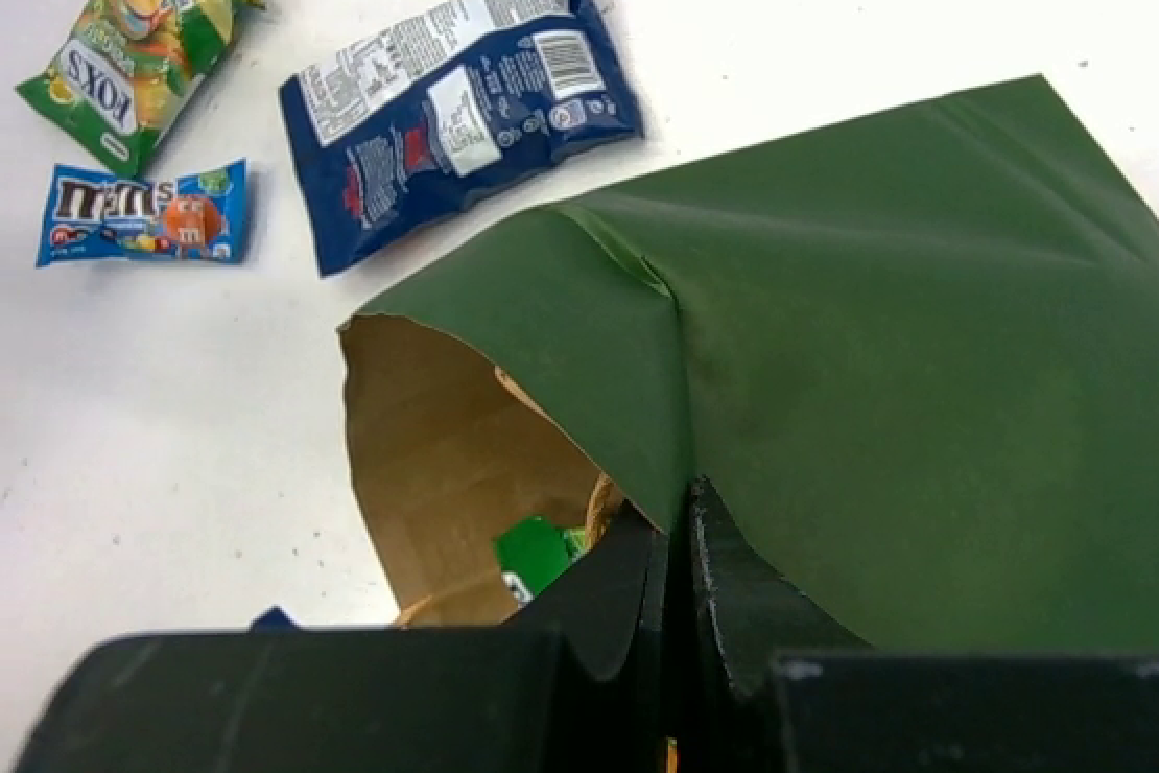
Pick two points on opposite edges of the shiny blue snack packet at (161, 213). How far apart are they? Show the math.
Real size ~ 12.3 cm
Edge pixels: (45, 216), (246, 211)
Size in the image = sqrt((246 - 45)**2 + (216 - 211)**2) = 201 px
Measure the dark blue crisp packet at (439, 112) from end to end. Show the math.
Real size ~ 19.0 cm
Edge pixels: (297, 177), (607, 36)
Size in the image = sqrt((607 - 297)**2 + (177 - 36)**2) = 341 px
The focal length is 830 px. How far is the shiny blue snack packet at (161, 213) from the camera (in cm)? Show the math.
Depth = focal length * real size / size in the image = 830 * 12.3 / 201 = 50.8 cm
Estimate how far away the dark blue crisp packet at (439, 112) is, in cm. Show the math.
Depth = focal length * real size / size in the image = 830 * 19.0 / 341 = 46.2 cm
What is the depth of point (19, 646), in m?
0.47
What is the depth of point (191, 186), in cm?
48.9
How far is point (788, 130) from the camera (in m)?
0.42
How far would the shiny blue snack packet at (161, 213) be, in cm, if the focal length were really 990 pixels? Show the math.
Depth = focal length * real size / size in the image = 990 * 12.3 / 201 = 60.6 cm
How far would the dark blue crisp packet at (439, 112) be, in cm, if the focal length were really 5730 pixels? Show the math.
Depth = focal length * real size / size in the image = 5730 * 19.0 / 341 = 319.3 cm
